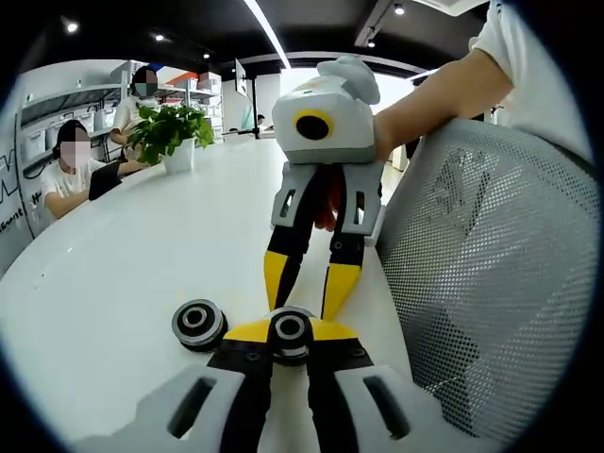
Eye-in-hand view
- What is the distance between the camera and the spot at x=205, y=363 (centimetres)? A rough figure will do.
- The spot at x=205, y=363 sits about 11 cm away.
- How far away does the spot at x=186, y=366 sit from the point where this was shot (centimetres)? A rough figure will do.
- Around 10 cm.
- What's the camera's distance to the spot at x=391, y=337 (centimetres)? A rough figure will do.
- Maybe 13 cm.
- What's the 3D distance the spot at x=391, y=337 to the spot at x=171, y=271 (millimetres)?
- Best guess: 229 mm.
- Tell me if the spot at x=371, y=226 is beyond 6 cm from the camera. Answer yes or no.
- yes
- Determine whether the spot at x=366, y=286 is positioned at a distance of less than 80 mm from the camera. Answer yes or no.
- no
